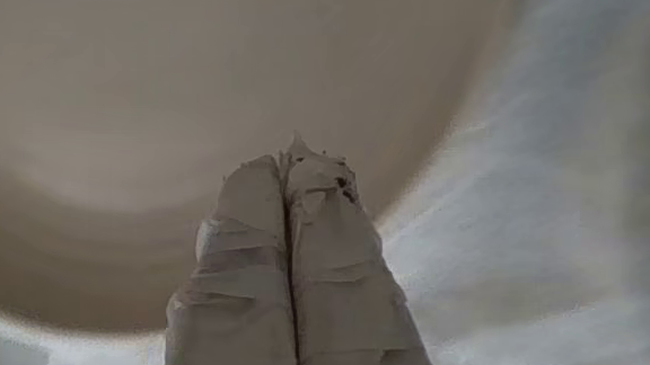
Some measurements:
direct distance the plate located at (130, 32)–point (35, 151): 41 mm.
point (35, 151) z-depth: 187 mm.
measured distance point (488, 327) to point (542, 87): 61 mm.
